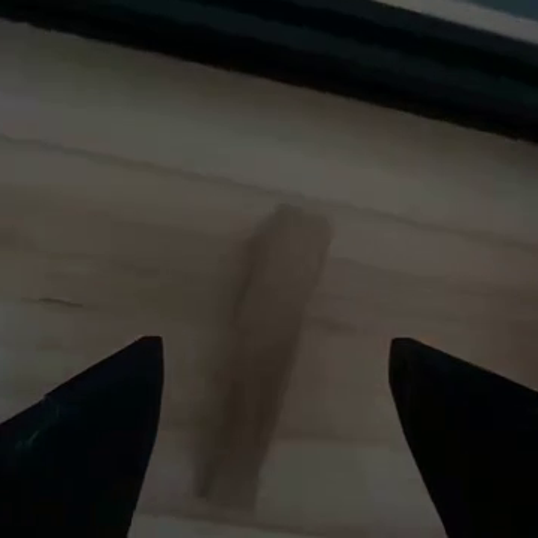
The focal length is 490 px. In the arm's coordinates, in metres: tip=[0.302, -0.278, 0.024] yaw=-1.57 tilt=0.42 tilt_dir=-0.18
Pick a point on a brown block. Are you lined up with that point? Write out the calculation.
Brown block: pixel (268, 301)
Spot straight below the gripper: (258, 339)
Error right in the image: about 0.003 m
Error up in the image: about 0.011 m
Image right, in the arm's axes = (cos(yaw), sin(yaw)) = (cos(-1.57), sin(-1.57)) = (0.001, -1.000)
Image up, in the arm's axes = (-sin(yaw), cos(yaw)) = (1.000, 0.001)
Move = error right * image right + error up * image up = 0.003 * (0.001, -1.000) + 0.011 * (1.000, 0.001) = (0.011, -0.003) m
Target = tip + move = (0.302, -0.278) + (0.011, -0.003) = (0.313, -0.281) m
Distance to move = sqrt(0.011^2 + (-0.003)^2) = 0.011 m
Lined up (within 0.02 m)? 0.011 < 0.02, so yes
